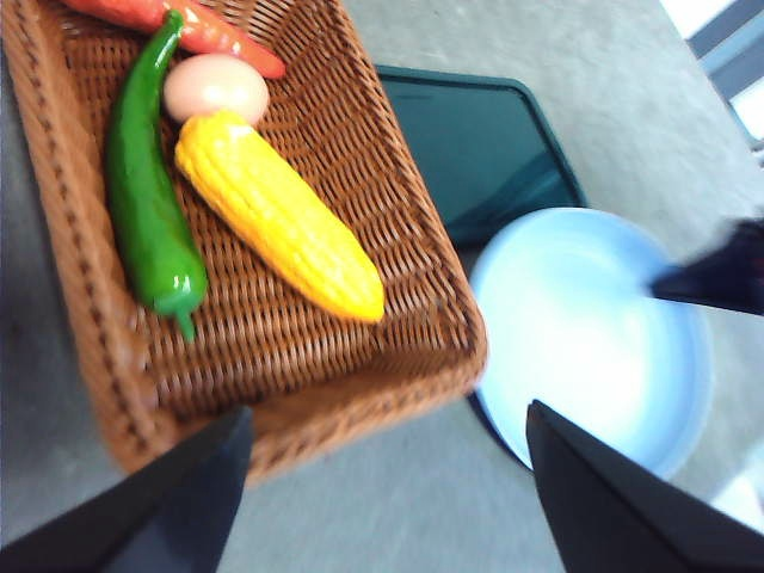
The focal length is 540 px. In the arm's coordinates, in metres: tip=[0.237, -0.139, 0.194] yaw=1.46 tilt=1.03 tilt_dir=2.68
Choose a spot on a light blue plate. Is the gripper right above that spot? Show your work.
Light blue plate: at (581, 340)
Going straight down, the gripper lands at: (209, 535)
Offset right in the image ≈ 0.275 m
Offset up in the image ≈ 0.165 m
Image right, in the arm's axes = (cos(yaw), sin(yaw)) = (cos(1.46), sin(1.46)) = (0.111, 0.994)
Image up, in the arm's axes = (-sin(yaw), cos(yaw)) = (-0.994, 0.111)
Move = offset right × image right + offset up × image up = 0.275 × (0.111, 0.994) + 0.165 × (-0.994, 0.111) = (-0.133, 0.292) m
Target = tip + move = (0.237, -0.139) + (-0.133, 0.292) = (0.104, 0.153) m
Distance to move = √((-0.133)² + 0.292²) = 0.321 m
Lined up (within 0.02 m)? 0.321 ≥ 0.02, so no
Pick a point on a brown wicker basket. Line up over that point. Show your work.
Brown wicker basket: at (322, 379)
Going straight down, the gripper lands at: (209, 535)
Offset right in the image ≈ 0.045 m
Offset up in the image ≈ 0.082 m
Image right, in the arm's axes = (cos(yaw), sin(yaw)) = (cos(1.46), sin(1.46)) = (0.111, 0.994)
Image up, in the arm's axes = (-sin(yaw), cos(yaw)) = (-0.994, 0.111)
Move = offset right × image right + offset up × image up = 0.045 × (0.111, 0.994) + 0.082 × (-0.994, 0.111) = (-0.077, 0.054) m
Target = tip + move = (0.237, -0.139) + (-0.077, 0.054) = (0.160, -0.085) m
Distance to move = √((-0.077)² + 0.054²) = 0.094 m
Lined up before the move (within 0.02 m)? 0.094 ≥ 0.02, so no
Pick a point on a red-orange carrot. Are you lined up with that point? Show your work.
Red-orange carrot: at (208, 35)
Going straight down, the gripper lands at: (209, 535)
Offset right in the image ≈ -0.060 m
Offset up in the image ≈ 0.254 m
Image right, in the arm's axes = (cos(yaw), sin(yaw)) = (cos(1.46), sin(1.46)) = (0.111, 0.994)
Image up, in the arm's axes = (-sin(yaw), cos(yaw)) = (-0.994, 0.111)
Move = offset right × image right + offset up × image up = -0.060 × (0.111, 0.994) + 0.254 × (-0.994, 0.111) = (-0.259, -0.031) m
Target = tip + move = (0.237, -0.139) + (-0.259, -0.031) = (-0.022, -0.170) m
Distance to move = √((-0.259)² + (-0.031)²) = 0.261 m
Lined up (within 0.02 m)? 0.261 ≥ 0.02, so no
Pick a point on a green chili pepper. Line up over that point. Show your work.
Green chili pepper: at (162, 262)
Going straight down, the gripper lands at: (209, 535)
Offset right in the image ≈ -0.053 m
Offset up in the image ≈ 0.103 m
Image right, in the arm's axes = (cos(yaw), sin(yaw)) = (cos(1.46), sin(1.46)) = (0.111, 0.994)
Image up, in the arm's axes = (-sin(yaw), cos(yaw)) = (-0.994, 0.111)
Move = offset right × image right + offset up × image up = -0.053 × (0.111, 0.994) + 0.103 × (-0.994, 0.111) = (-0.108, -0.041) m
Target = tip + move = (0.237, -0.139) + (-0.108, -0.041) = (0.129, -0.180) m
Distance to move = √((-0.108)² + (-0.041)²) = 0.116 m
Lined up before the move (within 0.02 m)? 0.116 ≥ 0.02, so no
